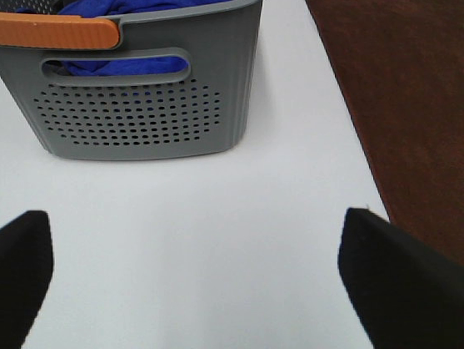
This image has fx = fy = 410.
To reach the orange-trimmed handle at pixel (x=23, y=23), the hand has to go left.
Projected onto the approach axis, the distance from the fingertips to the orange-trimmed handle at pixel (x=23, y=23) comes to 8.3 in.
